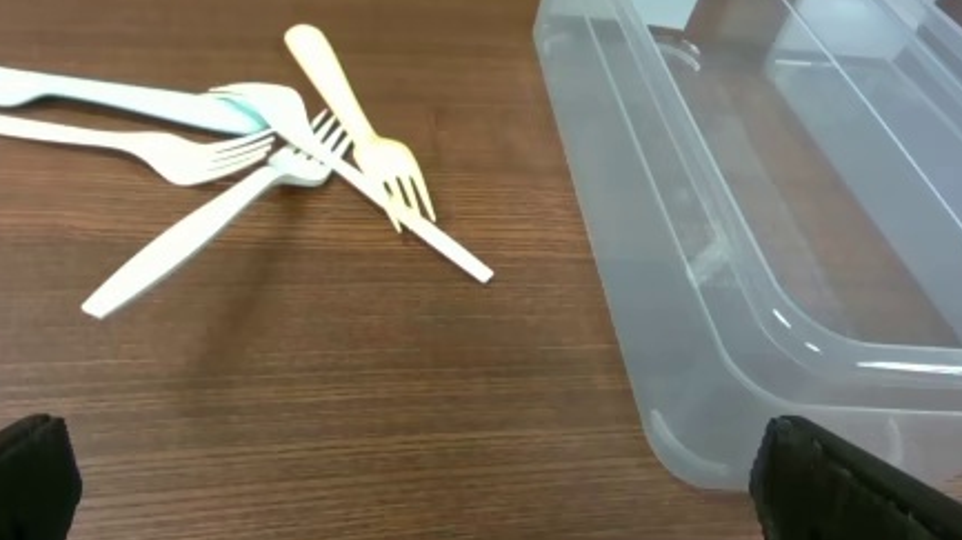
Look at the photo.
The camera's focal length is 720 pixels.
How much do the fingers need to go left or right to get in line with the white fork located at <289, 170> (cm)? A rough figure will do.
6 left

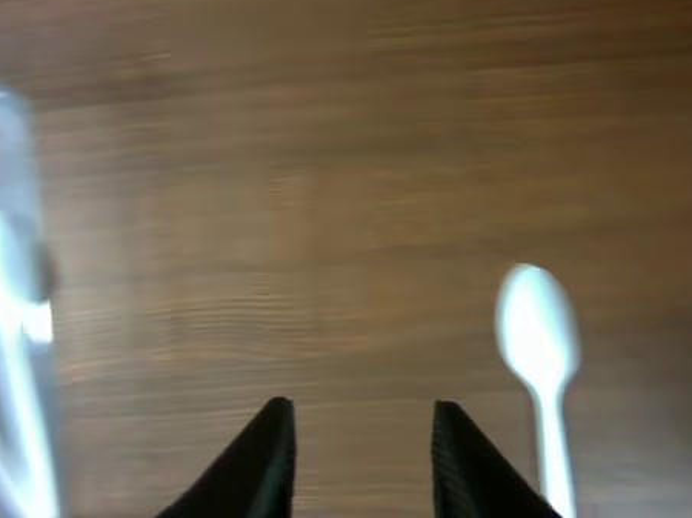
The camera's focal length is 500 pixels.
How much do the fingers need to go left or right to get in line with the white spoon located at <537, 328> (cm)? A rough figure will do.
9 right

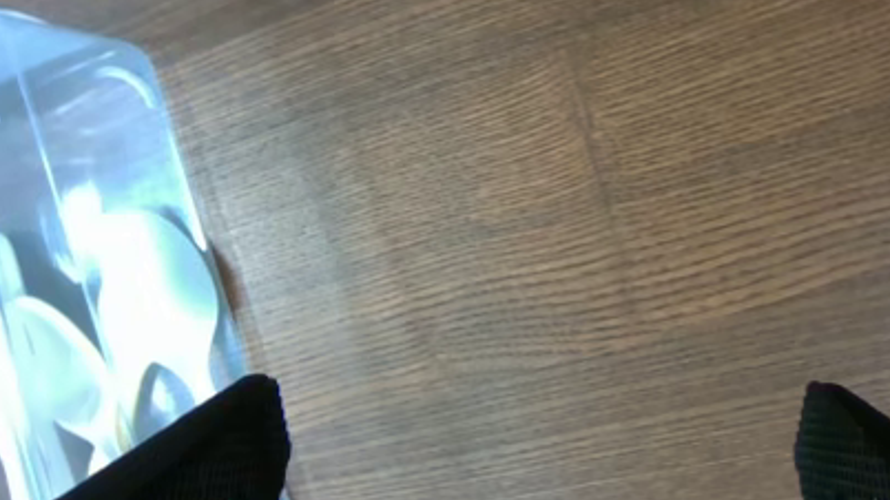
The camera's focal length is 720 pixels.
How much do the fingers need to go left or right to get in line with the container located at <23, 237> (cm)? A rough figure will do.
22 left

